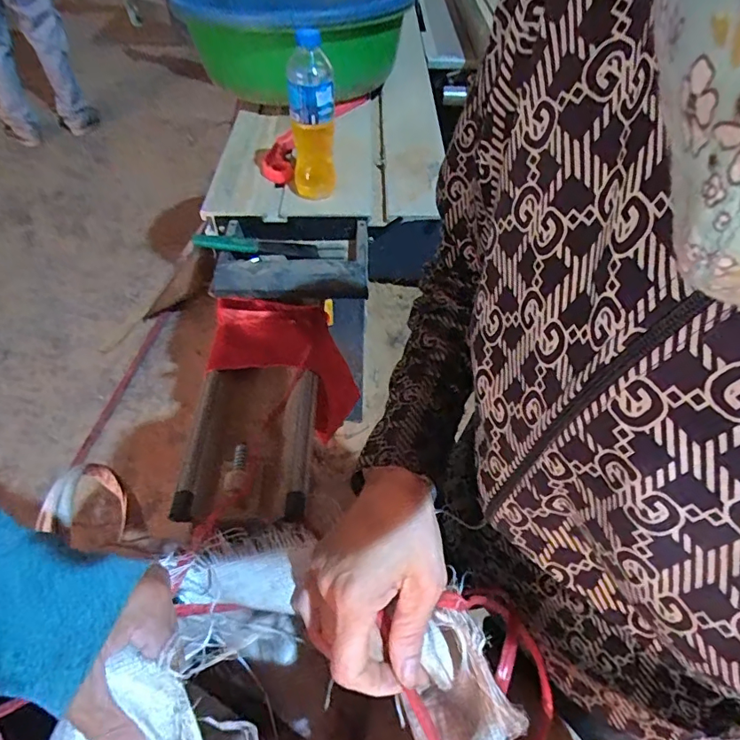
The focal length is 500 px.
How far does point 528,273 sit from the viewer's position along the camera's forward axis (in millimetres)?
238

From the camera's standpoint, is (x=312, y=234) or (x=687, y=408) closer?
(x=687, y=408)

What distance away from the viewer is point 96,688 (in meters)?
0.251

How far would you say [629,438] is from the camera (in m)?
0.191

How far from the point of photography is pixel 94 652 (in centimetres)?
25.1

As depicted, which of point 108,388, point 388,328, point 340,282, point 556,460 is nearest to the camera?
point 556,460

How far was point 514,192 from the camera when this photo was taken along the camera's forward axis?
0.242 m

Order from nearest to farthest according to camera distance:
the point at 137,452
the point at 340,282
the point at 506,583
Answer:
the point at 506,583 < the point at 340,282 < the point at 137,452

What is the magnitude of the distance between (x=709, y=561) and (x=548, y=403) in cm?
8.4

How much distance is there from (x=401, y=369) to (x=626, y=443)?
0.198 meters

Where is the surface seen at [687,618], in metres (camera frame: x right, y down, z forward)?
(0.129, 0.101, 0.201)

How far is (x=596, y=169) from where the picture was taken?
0.203 metres

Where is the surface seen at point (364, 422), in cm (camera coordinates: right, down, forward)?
(-1.7, 15.5, 145.5)

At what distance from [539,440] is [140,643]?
9.23 inches

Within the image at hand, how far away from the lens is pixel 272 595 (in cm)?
35.1

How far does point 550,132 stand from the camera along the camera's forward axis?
217 millimetres

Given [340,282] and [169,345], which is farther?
[169,345]

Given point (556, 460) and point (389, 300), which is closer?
point (556, 460)

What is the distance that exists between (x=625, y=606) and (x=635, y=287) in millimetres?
201

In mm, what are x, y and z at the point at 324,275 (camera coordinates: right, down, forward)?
(-62, -129, 675)

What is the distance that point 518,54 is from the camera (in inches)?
9.06

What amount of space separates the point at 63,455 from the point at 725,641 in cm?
162.1

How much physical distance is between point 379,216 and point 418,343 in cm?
43.5
